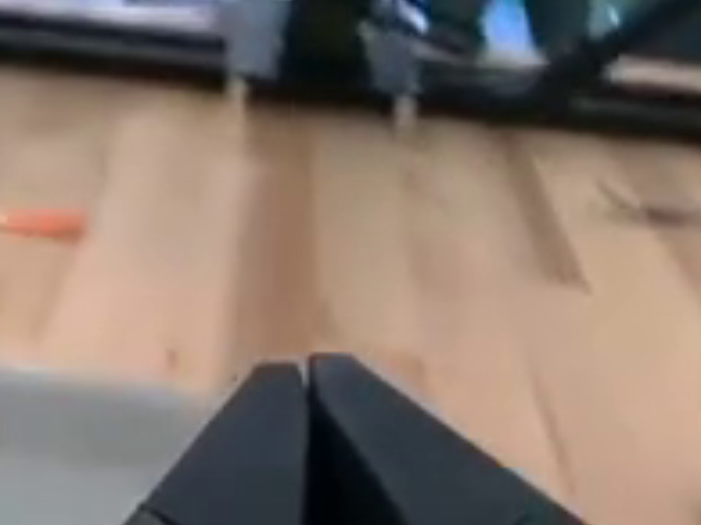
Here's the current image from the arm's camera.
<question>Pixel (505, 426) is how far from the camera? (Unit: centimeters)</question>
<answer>About 46.0 centimeters</answer>
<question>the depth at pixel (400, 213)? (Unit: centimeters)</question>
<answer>About 61.8 centimeters</answer>
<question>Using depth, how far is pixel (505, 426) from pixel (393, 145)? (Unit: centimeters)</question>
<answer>About 28.4 centimeters</answer>
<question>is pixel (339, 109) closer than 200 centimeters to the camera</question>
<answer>Yep</answer>
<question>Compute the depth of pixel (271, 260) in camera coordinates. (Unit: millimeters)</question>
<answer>About 549 millimeters</answer>
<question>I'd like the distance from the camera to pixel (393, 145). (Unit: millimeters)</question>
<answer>About 709 millimeters</answer>
